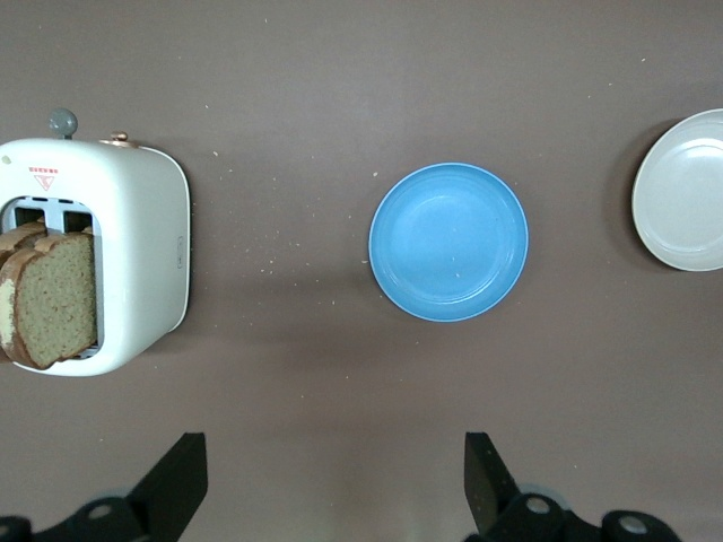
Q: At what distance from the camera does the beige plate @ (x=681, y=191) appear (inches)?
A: Roughly 21.7 in.
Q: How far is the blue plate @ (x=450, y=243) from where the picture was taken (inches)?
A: The depth is 22.0 in.
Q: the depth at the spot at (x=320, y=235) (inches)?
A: The spot at (x=320, y=235) sits about 22.0 in away.
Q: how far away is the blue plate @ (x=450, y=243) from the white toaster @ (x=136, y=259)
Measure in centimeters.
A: They're about 35.8 cm apart.
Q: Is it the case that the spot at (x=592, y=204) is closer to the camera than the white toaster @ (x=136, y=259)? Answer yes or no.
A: no
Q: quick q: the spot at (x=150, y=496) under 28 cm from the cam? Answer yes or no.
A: yes
